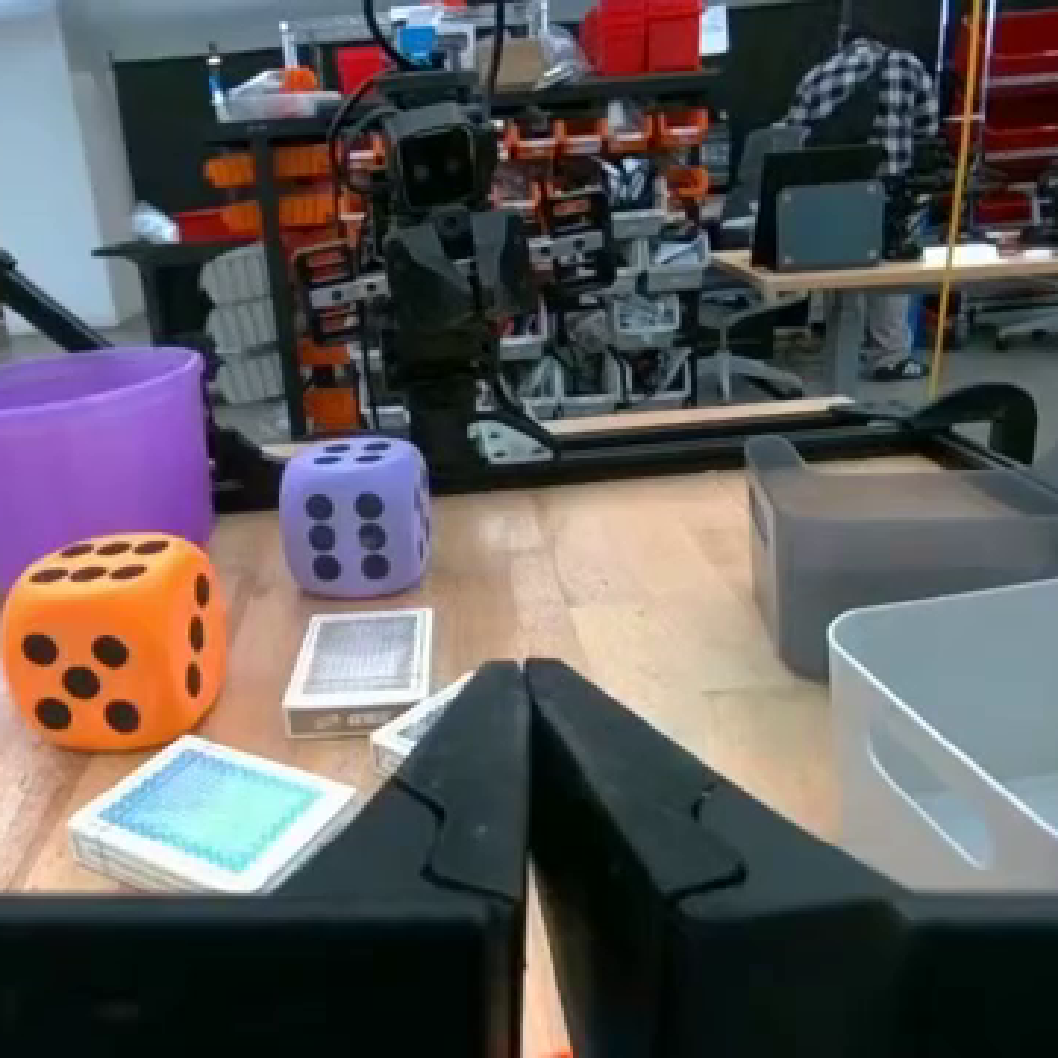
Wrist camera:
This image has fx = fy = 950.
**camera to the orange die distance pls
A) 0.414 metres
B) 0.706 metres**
A

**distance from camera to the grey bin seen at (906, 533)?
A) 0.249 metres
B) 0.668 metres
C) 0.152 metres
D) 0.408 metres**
D

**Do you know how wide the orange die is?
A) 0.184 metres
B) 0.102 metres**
B

